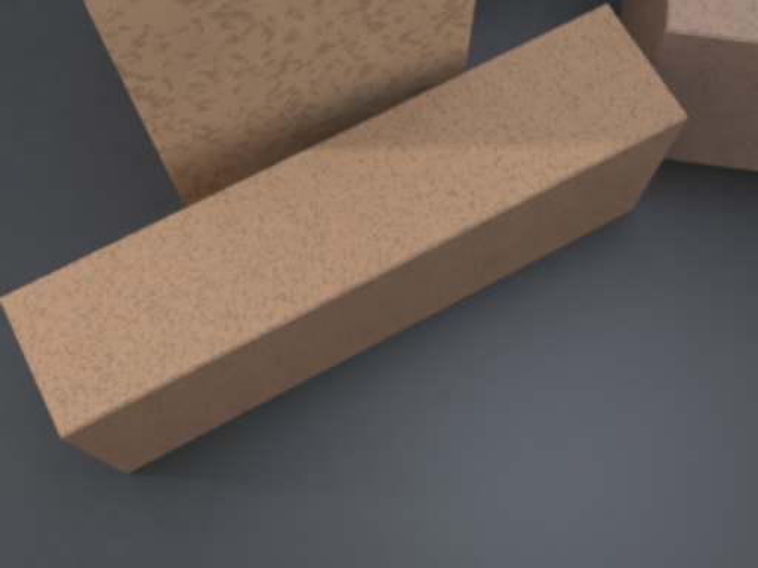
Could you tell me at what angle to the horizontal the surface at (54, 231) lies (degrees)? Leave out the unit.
0
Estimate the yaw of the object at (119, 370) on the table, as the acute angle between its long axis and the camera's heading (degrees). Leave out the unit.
63
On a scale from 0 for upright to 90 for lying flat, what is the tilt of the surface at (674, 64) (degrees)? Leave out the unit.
0
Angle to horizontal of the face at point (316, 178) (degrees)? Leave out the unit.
0
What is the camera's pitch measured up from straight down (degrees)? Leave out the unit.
18
